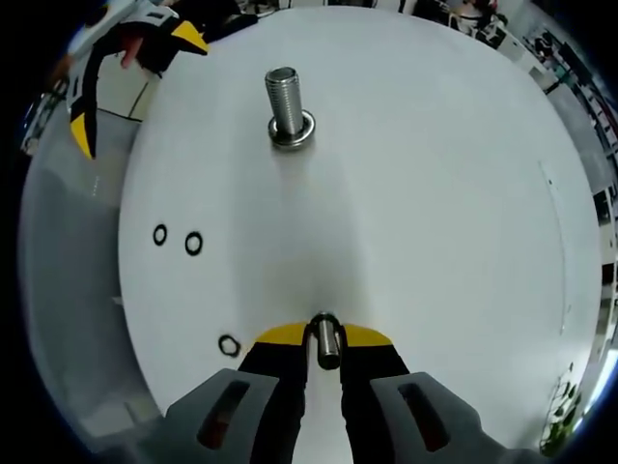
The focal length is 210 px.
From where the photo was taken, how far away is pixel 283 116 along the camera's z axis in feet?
0.38

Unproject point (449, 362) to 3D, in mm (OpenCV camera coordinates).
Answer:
(109, 103, 118)

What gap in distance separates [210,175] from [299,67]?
15.7cm

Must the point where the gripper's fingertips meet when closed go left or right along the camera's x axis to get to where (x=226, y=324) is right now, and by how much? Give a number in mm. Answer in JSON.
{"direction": "left", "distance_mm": 69}

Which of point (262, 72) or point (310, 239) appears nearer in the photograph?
point (310, 239)

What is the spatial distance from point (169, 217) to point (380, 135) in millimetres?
194

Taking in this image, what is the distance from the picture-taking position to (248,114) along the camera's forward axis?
0.521ft

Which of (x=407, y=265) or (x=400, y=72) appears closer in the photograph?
(x=407, y=265)

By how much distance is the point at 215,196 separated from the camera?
145mm

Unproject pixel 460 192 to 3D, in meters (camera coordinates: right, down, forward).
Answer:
(0.124, -0.038, 0.143)

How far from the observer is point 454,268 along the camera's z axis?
13.2cm

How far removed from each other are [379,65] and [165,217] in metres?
0.28

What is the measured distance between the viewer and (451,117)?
159 millimetres

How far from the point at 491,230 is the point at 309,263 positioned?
0.17 m

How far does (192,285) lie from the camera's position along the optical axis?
0.13 meters

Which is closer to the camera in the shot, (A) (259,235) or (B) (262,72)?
(A) (259,235)

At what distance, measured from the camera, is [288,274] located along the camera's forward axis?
134 millimetres

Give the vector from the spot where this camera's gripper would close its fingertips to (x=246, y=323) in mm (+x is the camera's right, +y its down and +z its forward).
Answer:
(-53, -1, 3)

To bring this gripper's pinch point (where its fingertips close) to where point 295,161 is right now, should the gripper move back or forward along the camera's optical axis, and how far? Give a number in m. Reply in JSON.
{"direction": "forward", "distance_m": 0.023}

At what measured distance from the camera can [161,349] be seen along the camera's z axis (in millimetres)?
123

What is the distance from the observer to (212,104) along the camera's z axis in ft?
0.54

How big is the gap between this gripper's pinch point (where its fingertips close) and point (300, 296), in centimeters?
2.7

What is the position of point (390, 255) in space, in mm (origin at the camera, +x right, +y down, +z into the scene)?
(51, 13, 135)

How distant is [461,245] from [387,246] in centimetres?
6.7

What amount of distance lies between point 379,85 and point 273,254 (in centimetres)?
19.7
